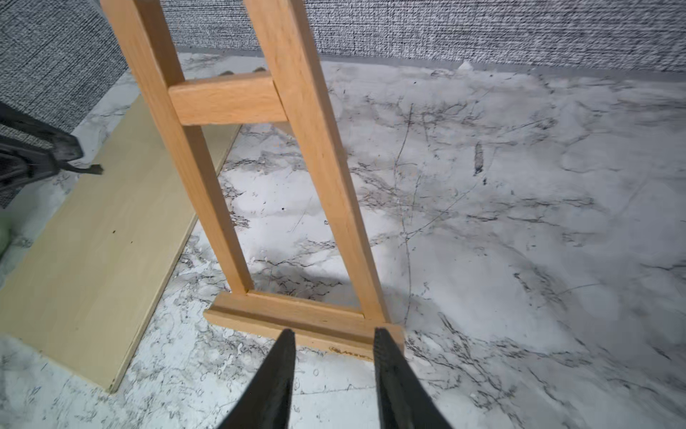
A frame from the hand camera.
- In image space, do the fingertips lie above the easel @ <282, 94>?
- No.
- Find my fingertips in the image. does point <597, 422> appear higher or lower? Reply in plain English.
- Point <597, 422> is lower in the image.
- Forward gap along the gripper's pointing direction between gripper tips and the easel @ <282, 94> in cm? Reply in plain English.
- 5.6 cm from the fingertips.
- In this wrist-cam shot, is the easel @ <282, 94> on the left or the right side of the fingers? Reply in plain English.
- Should be left.
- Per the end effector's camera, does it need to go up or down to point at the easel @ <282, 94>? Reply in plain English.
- Go up.
